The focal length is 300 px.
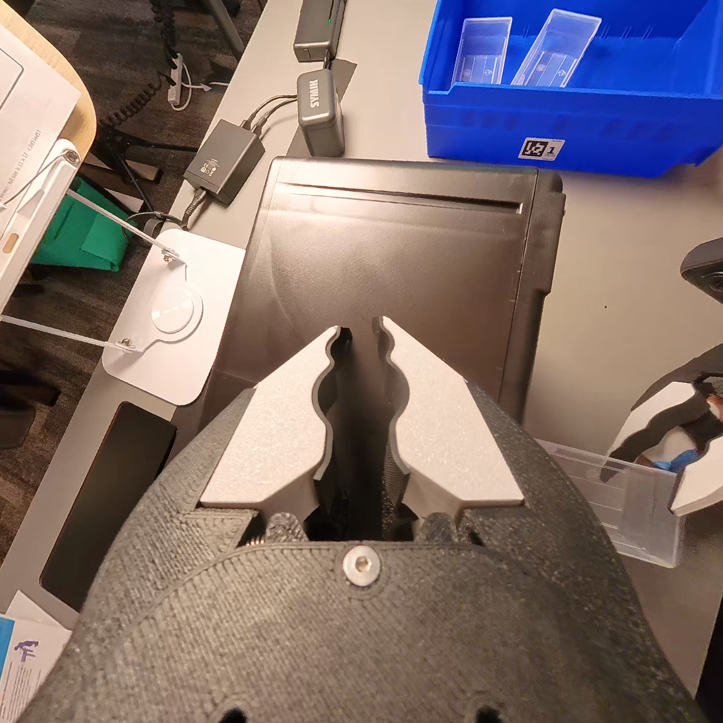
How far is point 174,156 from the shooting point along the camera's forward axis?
1.589 metres

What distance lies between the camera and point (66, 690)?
0.135 ft

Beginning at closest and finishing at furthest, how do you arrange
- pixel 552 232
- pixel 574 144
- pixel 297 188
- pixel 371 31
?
pixel 552 232
pixel 297 188
pixel 574 144
pixel 371 31

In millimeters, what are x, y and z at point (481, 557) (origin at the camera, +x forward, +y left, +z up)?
(51, -20, -33)

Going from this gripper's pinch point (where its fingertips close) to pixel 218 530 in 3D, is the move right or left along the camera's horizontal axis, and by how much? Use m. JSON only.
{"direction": "left", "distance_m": 0.028}

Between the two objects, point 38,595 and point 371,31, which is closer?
point 38,595

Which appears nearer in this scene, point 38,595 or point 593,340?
point 593,340

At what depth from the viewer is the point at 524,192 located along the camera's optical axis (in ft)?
0.496

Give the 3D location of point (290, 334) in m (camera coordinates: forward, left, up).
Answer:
(0.163, 0.038, 0.015)

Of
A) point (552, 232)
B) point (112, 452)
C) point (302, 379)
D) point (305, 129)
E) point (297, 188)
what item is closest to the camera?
point (302, 379)

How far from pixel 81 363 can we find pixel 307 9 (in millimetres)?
1761

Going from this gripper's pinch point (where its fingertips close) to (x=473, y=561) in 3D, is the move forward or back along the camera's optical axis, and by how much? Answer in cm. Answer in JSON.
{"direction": "back", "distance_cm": 10.1}

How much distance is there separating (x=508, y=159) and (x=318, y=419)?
434 millimetres

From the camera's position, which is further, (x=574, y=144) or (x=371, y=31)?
(x=371, y=31)

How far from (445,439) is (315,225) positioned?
0.142m

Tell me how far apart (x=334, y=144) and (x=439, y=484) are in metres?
0.458

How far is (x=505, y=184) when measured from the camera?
6.05 inches

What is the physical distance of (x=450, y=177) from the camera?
16.0cm

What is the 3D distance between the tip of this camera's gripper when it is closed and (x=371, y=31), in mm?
550

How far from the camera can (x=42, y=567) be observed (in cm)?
39.7

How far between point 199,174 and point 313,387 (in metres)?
0.471

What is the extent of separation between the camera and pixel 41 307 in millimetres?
1582

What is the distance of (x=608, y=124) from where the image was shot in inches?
11.68

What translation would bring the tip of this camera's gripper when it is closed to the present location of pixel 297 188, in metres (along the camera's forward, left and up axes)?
(0.024, 0.037, 0.085)

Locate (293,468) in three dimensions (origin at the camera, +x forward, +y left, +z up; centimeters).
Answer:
(7.1, 1.6, -2.5)

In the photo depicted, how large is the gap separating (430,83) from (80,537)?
2.272ft

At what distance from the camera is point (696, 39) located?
33.8cm
